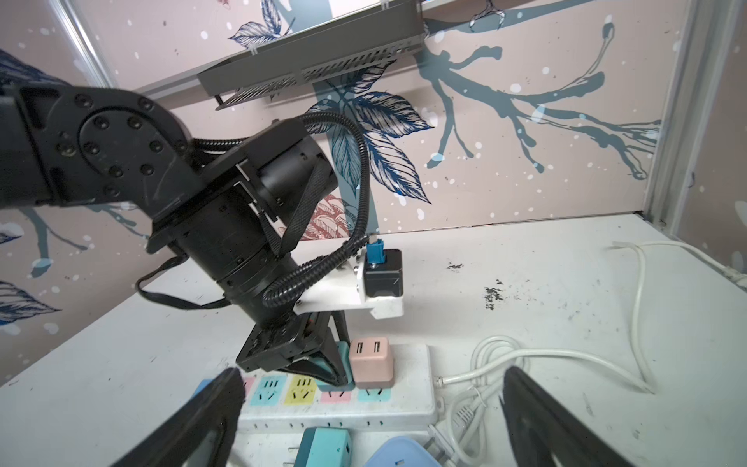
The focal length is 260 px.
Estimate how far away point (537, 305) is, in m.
0.365
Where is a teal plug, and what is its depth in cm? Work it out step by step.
Position in the image: (325, 450)
Opposite edges: (299, 447), (350, 447)
Apparent size = 350 − 299 = 51 px
Actual size ≈ 4.9 cm
Depth = focal length × actual size ÷ apparent size = 260 × 4.9 ÷ 51 = 25.0 cm
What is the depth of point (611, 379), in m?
0.266
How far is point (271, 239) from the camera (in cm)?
21.5
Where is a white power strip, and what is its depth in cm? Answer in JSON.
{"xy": [286, 406], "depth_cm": 28.0}
